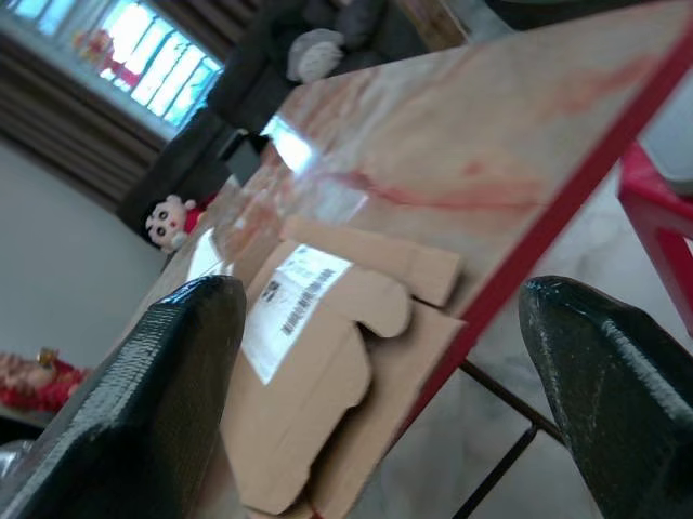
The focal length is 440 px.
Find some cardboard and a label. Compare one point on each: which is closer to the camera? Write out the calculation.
Cardboard: at (285, 406), depth: about 23.5 cm
Label: at (306, 275), depth: about 30.6 cm
Depths: 23.5 < 30.6
Closer: cardboard
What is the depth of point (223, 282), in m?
0.092
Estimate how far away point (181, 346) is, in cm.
6.7
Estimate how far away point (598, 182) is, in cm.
19.4
